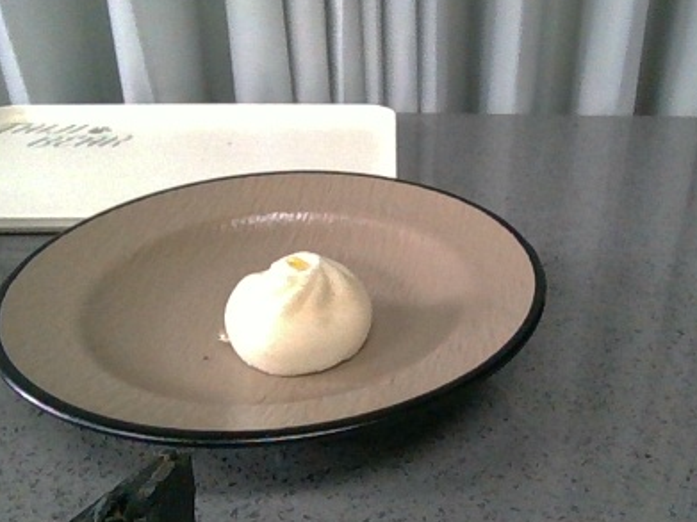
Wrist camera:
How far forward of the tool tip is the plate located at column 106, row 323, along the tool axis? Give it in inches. 7.2
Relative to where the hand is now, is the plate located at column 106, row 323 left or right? left
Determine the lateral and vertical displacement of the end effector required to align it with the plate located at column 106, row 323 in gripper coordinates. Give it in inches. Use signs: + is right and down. -5.4, 3.4
